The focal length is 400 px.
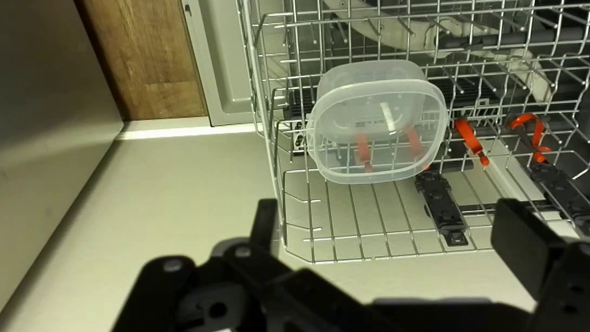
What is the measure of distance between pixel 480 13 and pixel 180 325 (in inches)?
22.46

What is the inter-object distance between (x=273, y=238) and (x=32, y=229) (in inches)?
32.92

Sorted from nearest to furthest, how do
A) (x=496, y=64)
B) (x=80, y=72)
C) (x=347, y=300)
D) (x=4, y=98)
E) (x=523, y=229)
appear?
(x=347, y=300)
(x=523, y=229)
(x=496, y=64)
(x=4, y=98)
(x=80, y=72)

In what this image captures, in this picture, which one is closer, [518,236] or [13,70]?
[518,236]

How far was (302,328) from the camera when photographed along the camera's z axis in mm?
86

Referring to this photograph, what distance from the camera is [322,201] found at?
0.71 metres

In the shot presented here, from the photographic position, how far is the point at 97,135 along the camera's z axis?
1062 millimetres

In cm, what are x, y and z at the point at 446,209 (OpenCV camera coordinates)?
(24.0, 6.9, 61.4)

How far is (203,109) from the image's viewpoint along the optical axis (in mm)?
1243

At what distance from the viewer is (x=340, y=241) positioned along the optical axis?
64.4 centimetres

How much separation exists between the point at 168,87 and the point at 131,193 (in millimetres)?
366

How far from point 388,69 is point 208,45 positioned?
576 mm

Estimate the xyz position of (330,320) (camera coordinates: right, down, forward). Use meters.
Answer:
(0.007, 0.032, 0.080)

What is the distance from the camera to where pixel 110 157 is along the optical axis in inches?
44.95

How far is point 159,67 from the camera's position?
1.17m

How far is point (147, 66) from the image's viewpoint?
116.6 cm

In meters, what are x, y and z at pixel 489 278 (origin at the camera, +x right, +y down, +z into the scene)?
(0.341, 0.197, 0.677)

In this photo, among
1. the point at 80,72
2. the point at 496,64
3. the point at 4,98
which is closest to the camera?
the point at 496,64

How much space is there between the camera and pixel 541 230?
12.5 centimetres

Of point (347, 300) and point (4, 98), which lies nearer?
point (347, 300)

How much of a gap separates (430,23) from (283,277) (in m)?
0.57

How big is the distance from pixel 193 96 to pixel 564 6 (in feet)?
3.16

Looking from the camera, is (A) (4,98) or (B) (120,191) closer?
(A) (4,98)
